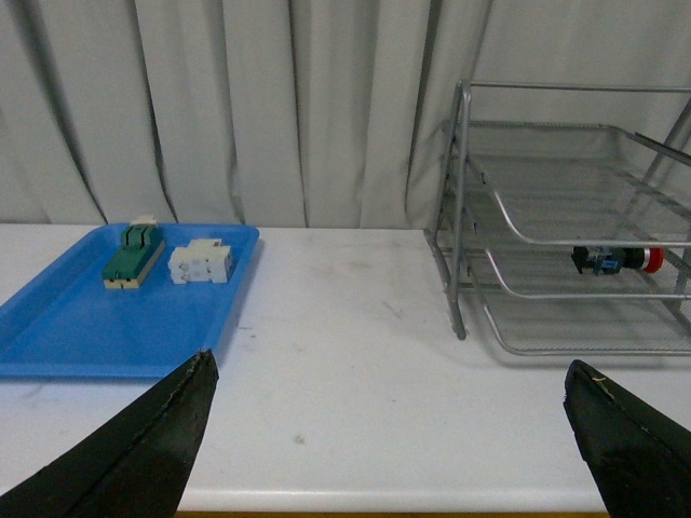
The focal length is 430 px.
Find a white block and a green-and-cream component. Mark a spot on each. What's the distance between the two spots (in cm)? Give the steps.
White block: pixel (202, 263), depth: about 59.1 cm
Green-and-cream component: pixel (132, 256), depth: about 61.1 cm
Offset across the image: about 10.8 cm
Depth offset = 61.1 - 59.1 = 2.0 cm
Total distance = sqrt(offset across the image^2 + depth offset^2) = sqrt(10.8^2 + 2.0^2) = 11.0 cm
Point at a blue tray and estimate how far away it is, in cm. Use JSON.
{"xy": [65, 324], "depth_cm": 52.5}
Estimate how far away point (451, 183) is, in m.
0.655
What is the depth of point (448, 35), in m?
0.566
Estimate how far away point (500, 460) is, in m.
0.370
